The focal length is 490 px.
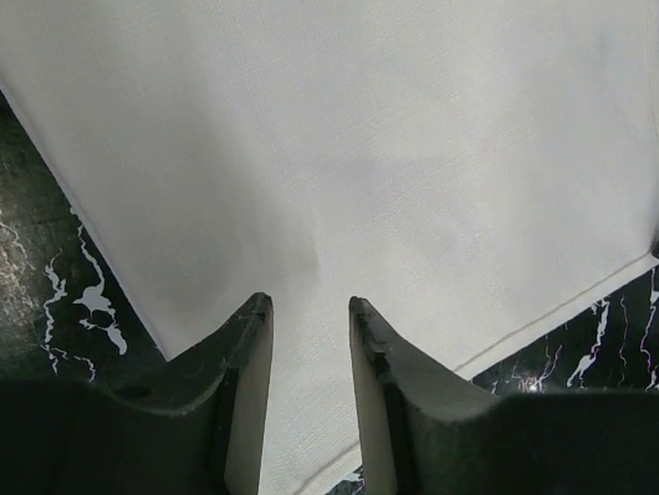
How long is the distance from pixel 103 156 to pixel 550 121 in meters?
0.176

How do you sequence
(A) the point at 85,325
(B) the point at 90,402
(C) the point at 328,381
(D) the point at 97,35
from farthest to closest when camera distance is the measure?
(C) the point at 328,381, (A) the point at 85,325, (D) the point at 97,35, (B) the point at 90,402

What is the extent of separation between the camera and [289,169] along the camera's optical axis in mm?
167

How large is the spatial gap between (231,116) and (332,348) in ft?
0.323

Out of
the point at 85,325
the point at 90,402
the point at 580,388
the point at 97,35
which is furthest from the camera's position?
the point at 580,388

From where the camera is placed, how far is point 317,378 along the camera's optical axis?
19.8cm

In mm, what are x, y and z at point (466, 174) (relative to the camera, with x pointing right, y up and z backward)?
(55, 29, -196)

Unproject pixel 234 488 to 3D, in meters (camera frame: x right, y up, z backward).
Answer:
(-0.015, -0.038, -0.077)

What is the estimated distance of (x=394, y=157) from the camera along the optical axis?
18.2cm

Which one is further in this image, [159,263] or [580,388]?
[580,388]

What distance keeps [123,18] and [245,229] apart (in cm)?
7.3

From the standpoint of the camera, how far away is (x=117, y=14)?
0.134m

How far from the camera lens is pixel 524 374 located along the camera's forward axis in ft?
0.816

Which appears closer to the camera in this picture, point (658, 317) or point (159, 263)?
point (159, 263)

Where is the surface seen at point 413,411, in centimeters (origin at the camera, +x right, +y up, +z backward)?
(1.1, -2.1, -6.3)

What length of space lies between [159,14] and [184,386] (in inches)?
4.40

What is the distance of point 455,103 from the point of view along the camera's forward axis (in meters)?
0.186

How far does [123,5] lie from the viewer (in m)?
0.134

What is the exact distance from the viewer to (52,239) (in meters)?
0.144

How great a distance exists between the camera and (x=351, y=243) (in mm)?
185

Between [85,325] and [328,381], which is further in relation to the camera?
[328,381]

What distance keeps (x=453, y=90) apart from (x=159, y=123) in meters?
0.108

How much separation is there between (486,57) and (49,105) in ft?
0.501
